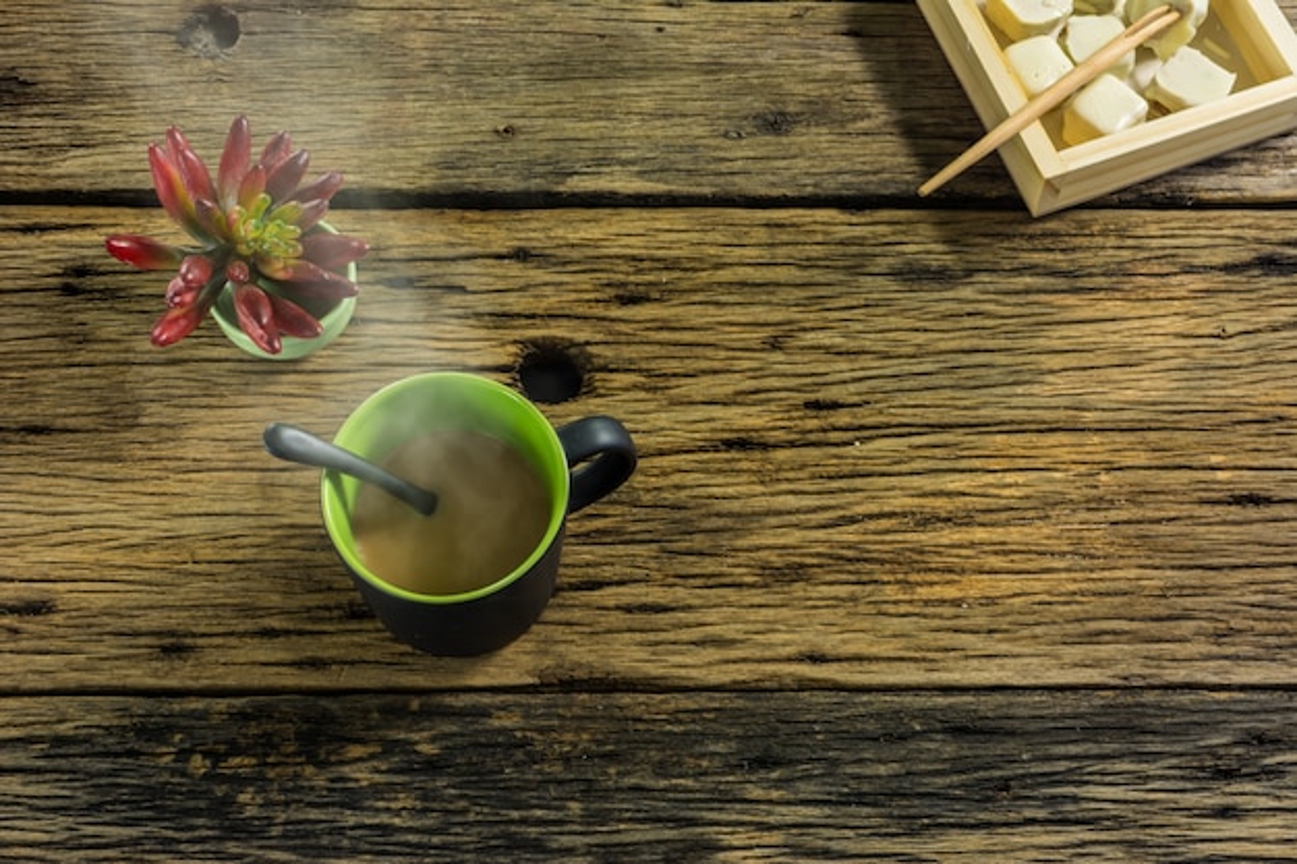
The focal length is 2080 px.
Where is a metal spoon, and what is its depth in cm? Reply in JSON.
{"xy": [342, 463], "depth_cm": 71.4}
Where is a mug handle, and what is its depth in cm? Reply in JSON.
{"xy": [597, 458], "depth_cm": 77.5}
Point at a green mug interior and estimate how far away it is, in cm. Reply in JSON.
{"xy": [438, 415], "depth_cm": 76.0}
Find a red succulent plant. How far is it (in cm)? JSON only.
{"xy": [245, 239], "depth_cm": 76.3}
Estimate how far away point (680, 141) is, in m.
0.877
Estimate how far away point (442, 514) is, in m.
0.757
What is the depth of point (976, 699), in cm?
78.6
